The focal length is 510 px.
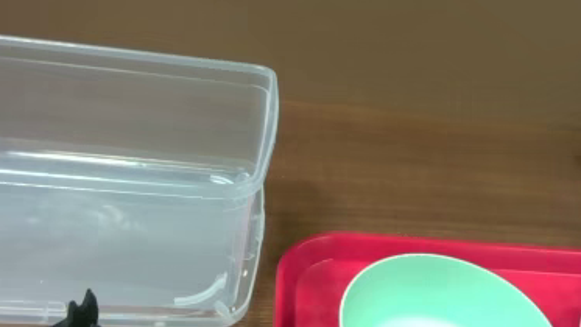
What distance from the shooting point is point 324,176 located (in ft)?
1.549

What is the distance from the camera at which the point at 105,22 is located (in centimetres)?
58.7

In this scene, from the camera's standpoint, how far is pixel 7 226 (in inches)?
11.22

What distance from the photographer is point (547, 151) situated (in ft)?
1.842

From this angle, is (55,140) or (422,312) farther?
(55,140)

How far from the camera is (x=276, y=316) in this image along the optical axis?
1.014 feet

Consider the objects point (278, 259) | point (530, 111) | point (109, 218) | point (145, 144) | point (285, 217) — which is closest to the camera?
point (109, 218)

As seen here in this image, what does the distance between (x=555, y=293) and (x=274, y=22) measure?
1.319 ft

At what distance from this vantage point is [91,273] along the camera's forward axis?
12.26 inches

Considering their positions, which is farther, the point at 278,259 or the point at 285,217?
the point at 285,217

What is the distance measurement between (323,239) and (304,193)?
81 millimetres

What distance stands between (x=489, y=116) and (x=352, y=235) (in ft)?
1.147

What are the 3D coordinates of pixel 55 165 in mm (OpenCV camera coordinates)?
(-193, 2, 443)

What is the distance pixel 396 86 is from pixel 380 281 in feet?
1.171

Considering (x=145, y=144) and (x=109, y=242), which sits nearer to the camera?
(x=109, y=242)

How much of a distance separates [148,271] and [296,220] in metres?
0.138

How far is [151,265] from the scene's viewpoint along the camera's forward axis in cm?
30.4

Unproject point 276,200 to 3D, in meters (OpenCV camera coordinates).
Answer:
(-0.011, 0.031, 0.433)

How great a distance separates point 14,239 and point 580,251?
39.0cm

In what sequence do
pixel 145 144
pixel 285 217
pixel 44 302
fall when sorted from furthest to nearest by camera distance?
1. pixel 145 144
2. pixel 285 217
3. pixel 44 302

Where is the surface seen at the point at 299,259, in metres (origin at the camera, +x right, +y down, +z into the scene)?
(0.008, 0.068, 0.362)

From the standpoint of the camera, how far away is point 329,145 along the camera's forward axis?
1.731ft

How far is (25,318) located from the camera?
30.7 centimetres
